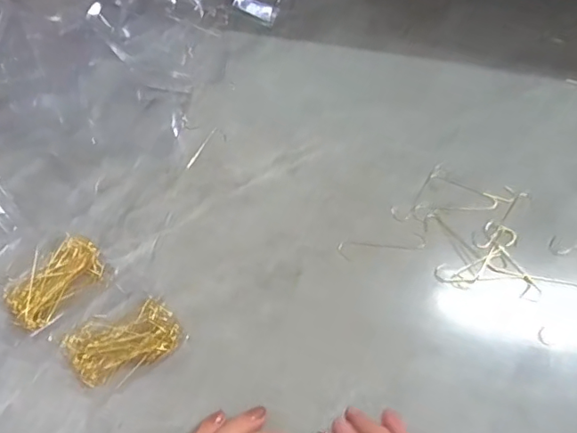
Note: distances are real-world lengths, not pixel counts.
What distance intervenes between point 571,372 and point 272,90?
0.306m

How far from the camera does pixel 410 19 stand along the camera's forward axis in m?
0.530

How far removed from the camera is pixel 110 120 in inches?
17.51

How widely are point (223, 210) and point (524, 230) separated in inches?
8.74

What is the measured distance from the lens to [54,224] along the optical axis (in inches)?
15.36

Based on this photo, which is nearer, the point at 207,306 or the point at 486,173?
the point at 207,306

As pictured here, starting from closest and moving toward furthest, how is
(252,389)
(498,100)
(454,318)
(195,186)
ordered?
(252,389)
(454,318)
(195,186)
(498,100)

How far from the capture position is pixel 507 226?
16.51 inches

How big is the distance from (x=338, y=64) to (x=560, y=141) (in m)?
0.190

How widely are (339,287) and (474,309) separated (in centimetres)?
8.9

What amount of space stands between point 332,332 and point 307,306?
25mm

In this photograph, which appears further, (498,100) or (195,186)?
(498,100)

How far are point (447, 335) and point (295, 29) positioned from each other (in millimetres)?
308

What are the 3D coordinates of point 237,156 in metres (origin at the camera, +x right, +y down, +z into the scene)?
(-0.042, -0.049, 0.433)

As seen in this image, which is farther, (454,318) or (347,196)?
(347,196)

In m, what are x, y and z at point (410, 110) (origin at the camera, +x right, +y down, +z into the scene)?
(0.101, -0.089, 0.469)

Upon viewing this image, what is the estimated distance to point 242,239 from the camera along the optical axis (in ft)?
1.291

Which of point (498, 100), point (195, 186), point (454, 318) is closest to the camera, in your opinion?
point (454, 318)

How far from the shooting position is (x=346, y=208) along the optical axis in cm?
41.8

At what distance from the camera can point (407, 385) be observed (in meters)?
0.349

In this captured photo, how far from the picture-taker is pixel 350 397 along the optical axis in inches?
13.45

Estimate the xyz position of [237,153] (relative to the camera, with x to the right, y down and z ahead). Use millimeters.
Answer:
(-43, -51, 434)

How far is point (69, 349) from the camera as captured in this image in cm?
33.7
